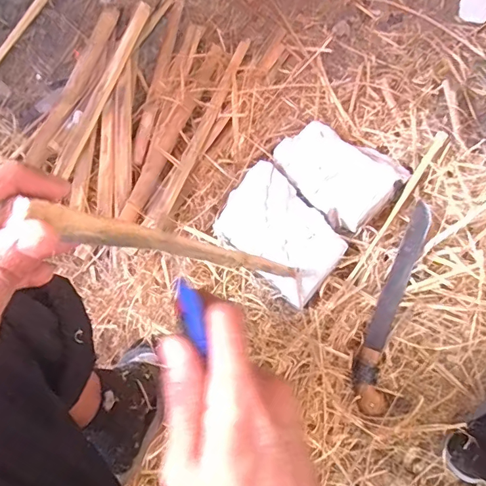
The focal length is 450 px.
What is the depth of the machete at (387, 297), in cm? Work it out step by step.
Endpoints: (418, 202), (367, 416)
Real size ≈ 33.4 cm
Apparent size = √((418 − 367)² + (416 − 202)²) = 220 px
Distance = focal length × real size / apparent size = 450 × 33.4 / 220 = 68.3 cm
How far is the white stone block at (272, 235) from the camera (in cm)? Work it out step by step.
Endpoints: (233, 189), (328, 275)
Real size ≈ 20.5 cm
Apparent size = √((328 − 233)² + (275 − 189)²) = 128 px
Distance = focal length × real size / apparent size = 450 × 20.5 / 128 = 72.1 cm
